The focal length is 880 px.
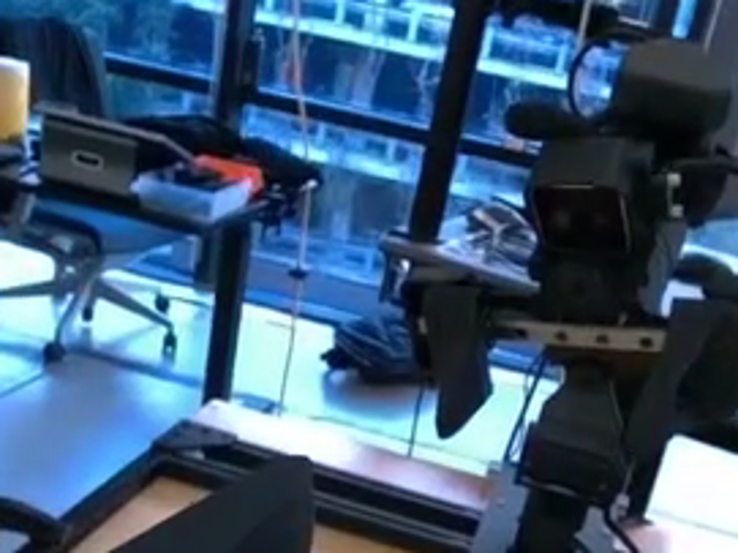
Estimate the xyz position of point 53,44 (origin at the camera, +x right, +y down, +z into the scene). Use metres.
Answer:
(-1.035, -0.759, 3.113)

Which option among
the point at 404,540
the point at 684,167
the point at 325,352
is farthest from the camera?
the point at 325,352

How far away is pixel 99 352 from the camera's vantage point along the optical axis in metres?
3.153

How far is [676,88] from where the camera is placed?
17.26 inches

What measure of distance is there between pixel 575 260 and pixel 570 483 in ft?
1.082

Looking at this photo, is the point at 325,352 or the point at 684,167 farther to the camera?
the point at 325,352

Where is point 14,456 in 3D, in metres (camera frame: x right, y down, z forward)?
(-0.941, 0.488, 2.435)

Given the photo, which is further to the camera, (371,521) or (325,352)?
(325,352)

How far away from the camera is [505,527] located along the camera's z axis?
78.4cm

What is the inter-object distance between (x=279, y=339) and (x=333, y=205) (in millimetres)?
674

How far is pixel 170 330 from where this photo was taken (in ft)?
10.737

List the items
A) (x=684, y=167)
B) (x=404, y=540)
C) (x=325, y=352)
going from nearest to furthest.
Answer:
(x=684, y=167) → (x=404, y=540) → (x=325, y=352)

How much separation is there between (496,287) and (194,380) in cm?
273.3

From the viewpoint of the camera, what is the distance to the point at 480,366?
42.8 centimetres

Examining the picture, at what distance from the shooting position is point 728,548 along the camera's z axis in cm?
81.6

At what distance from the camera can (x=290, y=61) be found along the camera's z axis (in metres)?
3.650

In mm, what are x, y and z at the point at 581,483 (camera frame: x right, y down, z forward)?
(176, 171, 703)

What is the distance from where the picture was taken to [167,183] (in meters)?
2.073

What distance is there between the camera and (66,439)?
8.434 feet

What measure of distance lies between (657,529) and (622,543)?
7.1cm

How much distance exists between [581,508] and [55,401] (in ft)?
7.671

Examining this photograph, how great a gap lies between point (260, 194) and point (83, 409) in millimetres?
961
